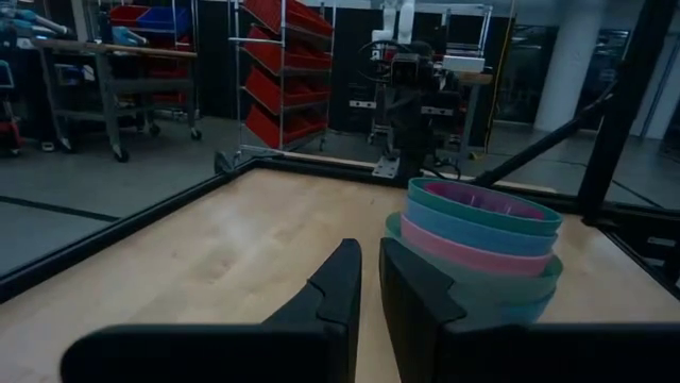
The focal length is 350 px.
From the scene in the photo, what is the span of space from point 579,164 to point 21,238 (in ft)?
17.445

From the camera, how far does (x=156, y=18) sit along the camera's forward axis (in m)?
4.728

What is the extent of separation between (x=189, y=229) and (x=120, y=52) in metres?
3.527

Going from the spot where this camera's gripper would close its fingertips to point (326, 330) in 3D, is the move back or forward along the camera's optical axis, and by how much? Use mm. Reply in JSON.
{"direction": "back", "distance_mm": 73}

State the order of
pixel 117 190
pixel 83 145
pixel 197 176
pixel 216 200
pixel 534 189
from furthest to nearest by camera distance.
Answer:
pixel 83 145
pixel 197 176
pixel 117 190
pixel 534 189
pixel 216 200

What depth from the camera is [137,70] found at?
11.809 ft

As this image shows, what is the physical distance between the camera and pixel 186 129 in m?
4.645

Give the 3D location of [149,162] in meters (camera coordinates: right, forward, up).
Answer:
(-1.822, 3.223, 0.312)

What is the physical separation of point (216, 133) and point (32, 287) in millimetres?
4523

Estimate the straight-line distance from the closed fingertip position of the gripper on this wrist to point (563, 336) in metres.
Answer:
0.076

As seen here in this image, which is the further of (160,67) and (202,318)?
(160,67)

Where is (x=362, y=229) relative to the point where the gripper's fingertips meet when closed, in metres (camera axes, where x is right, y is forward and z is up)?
(0.023, 0.453, -0.036)

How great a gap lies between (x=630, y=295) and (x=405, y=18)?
2711mm

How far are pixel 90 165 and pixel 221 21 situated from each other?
278.1 centimetres

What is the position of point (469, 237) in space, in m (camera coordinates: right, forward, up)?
(0.106, 0.289, -0.036)

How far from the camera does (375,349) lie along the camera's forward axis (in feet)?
1.049

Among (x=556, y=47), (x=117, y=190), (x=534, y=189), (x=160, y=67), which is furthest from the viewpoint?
(x=556, y=47)

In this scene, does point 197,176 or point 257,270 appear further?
point 197,176

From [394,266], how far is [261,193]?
0.618m

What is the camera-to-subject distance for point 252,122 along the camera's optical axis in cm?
328.9

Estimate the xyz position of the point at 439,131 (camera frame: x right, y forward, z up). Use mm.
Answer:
(159, 565, 105)

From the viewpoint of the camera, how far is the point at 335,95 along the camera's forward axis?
448.0 centimetres

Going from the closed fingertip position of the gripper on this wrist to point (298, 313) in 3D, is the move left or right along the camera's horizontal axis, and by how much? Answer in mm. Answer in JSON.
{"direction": "left", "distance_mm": 18}

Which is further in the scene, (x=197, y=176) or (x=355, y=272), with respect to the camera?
(x=197, y=176)

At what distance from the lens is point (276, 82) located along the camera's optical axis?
3.099 m

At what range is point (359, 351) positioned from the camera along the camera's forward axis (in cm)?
31.7

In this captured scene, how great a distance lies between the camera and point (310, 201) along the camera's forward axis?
2.156ft
